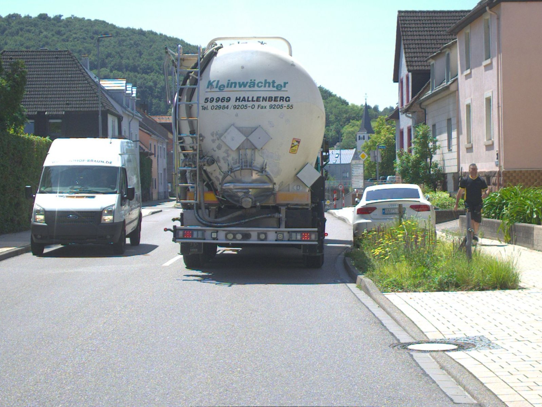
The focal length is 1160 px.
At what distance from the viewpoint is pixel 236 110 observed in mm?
18020

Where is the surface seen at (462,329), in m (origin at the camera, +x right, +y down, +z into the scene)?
(1.93, 1.26, 11.67)

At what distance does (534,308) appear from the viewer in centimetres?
1319

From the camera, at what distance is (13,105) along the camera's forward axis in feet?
103

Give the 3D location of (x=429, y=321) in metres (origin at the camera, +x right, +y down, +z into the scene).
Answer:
(1.68, 1.25, 12.34)

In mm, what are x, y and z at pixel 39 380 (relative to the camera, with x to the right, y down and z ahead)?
(-1783, 1352, 8938)

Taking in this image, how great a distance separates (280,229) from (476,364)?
8.71 meters

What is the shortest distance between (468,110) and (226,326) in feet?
120

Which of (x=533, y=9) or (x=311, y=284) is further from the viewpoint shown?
(x=533, y=9)

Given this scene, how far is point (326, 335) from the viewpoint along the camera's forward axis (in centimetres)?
1163

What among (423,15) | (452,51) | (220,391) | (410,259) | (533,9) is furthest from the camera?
(423,15)

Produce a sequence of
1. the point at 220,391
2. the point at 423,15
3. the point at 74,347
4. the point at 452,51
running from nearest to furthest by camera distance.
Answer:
the point at 220,391
the point at 74,347
the point at 452,51
the point at 423,15

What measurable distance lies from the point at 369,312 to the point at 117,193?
12.5 metres

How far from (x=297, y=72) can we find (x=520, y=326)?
7600 millimetres

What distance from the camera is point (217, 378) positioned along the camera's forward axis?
901cm

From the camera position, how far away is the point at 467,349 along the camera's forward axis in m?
10.6

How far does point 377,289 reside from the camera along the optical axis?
15714 millimetres

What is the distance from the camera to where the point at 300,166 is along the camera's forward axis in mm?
18412

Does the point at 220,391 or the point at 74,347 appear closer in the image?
the point at 220,391

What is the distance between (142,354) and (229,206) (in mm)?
8383

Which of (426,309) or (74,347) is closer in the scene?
(74,347)

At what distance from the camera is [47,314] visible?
13.6 metres

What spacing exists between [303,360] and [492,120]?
34.0 m
